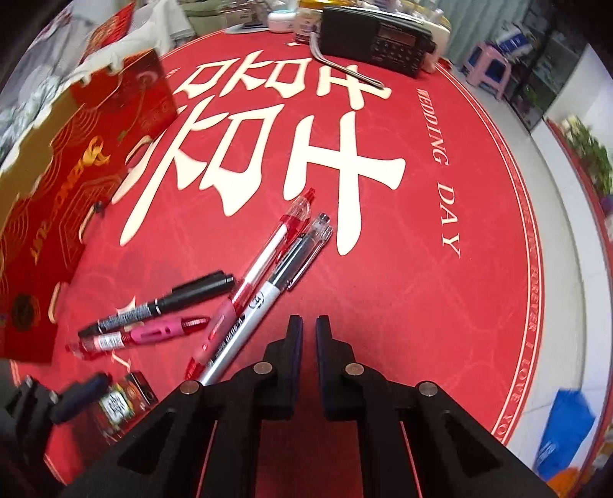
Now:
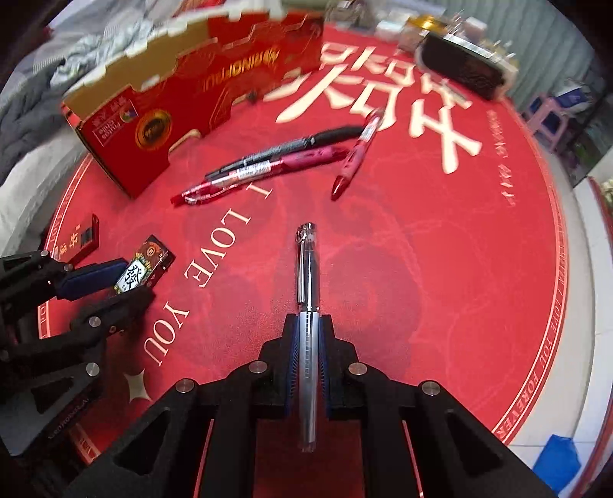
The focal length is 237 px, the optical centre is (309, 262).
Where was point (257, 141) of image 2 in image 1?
[106, 287]
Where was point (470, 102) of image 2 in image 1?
[390, 88]
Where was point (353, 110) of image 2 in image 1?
[203, 184]
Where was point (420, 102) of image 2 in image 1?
[309, 120]
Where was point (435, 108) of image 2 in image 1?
[333, 122]
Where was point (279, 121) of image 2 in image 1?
[122, 243]
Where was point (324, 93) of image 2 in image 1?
[172, 165]
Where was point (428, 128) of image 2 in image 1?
[317, 167]
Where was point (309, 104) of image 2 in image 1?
[152, 197]
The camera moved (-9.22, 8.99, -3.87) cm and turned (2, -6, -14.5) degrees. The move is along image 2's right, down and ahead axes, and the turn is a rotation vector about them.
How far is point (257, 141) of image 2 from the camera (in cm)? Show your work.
Match in image 1: (106, 287)
Lens distortion: too large to triangulate
Depth by eye: about 18.1 cm
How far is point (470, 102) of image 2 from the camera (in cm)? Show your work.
Match in image 1: (390, 88)
Lens distortion: too large to triangulate
Depth by eye: about 25.5 cm
